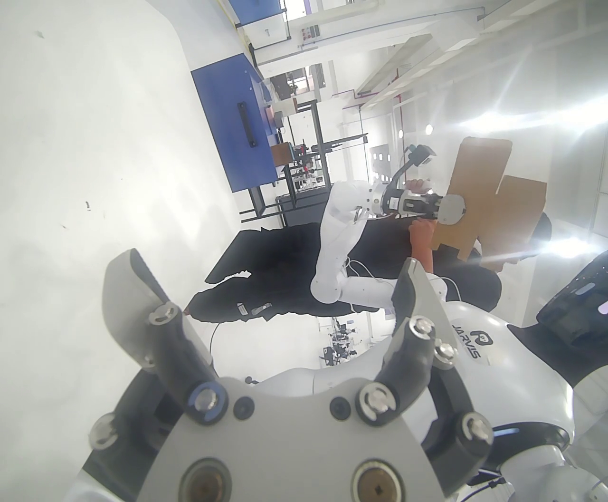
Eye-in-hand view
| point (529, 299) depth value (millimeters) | 4201 |
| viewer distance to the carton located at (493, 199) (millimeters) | 395 |
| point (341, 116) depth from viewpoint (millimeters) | 6692 |
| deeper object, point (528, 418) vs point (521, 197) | point (521, 197) |
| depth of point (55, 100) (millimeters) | 239 |
